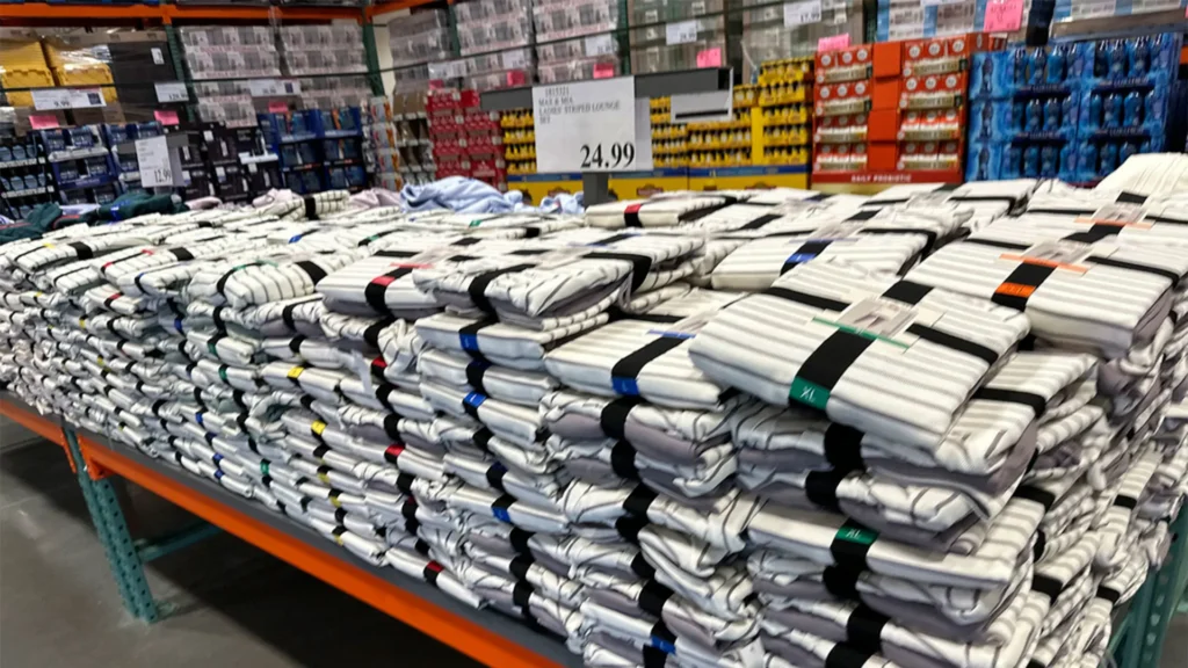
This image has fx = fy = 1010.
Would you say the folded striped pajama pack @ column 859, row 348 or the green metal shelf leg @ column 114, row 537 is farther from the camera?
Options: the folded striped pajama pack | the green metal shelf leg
the green metal shelf leg
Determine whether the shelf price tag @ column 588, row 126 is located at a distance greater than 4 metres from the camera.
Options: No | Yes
No
